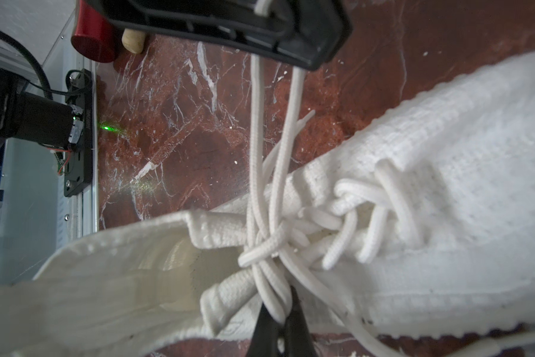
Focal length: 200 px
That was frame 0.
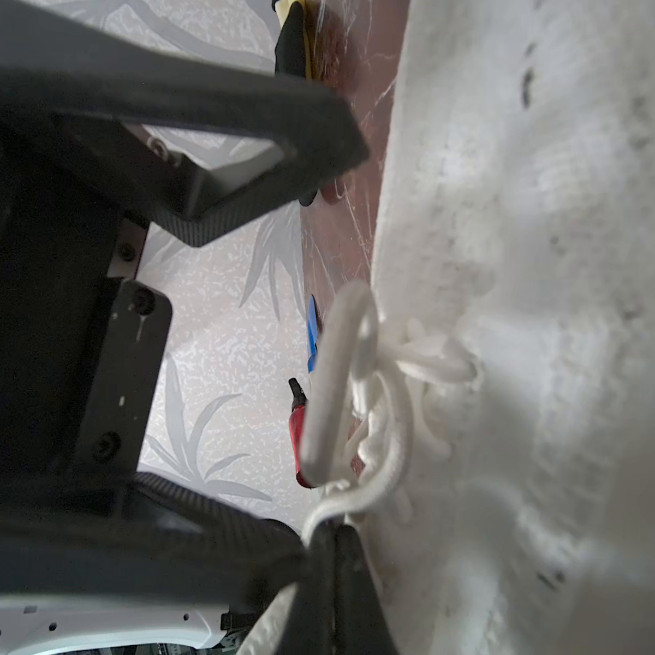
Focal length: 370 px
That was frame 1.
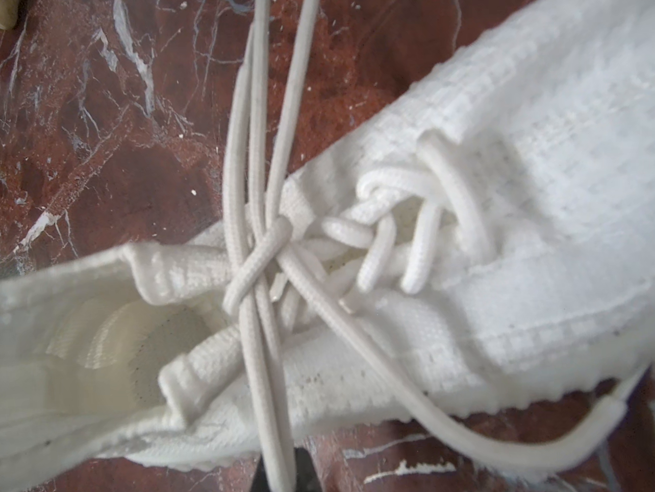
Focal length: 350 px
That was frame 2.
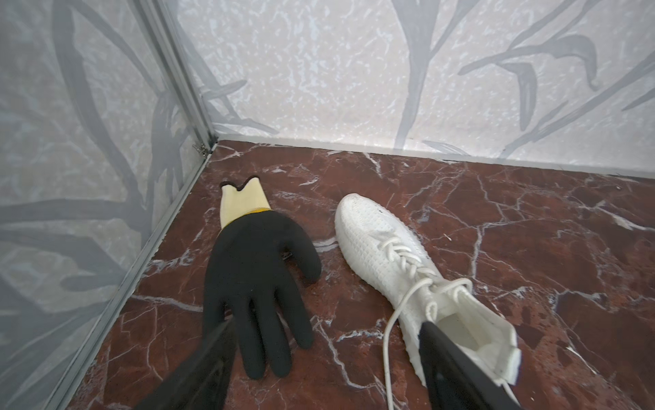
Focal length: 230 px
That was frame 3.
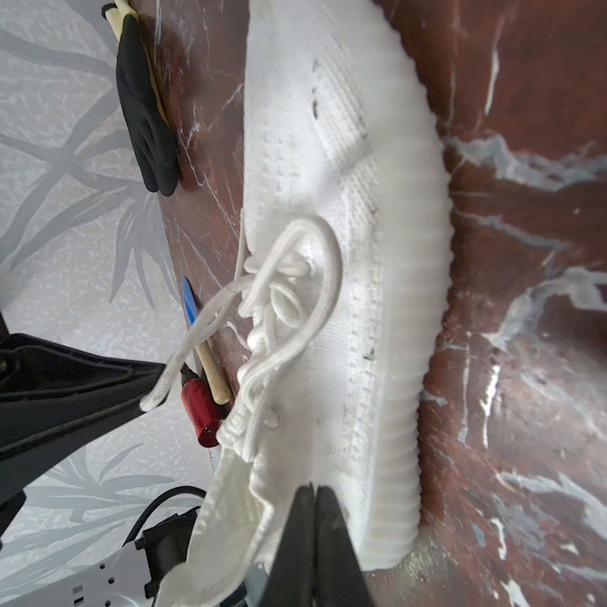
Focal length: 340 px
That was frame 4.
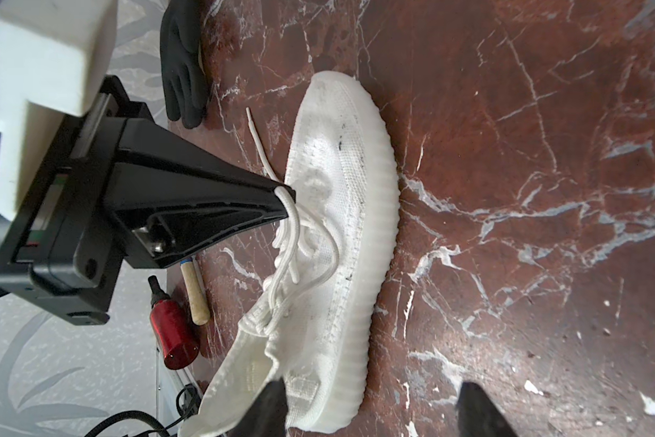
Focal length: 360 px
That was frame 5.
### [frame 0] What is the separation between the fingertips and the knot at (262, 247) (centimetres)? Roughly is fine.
About 4 cm

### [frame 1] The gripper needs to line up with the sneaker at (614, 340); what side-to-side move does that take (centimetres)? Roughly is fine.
4 cm to the right

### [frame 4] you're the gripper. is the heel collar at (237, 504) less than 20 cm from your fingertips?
Yes

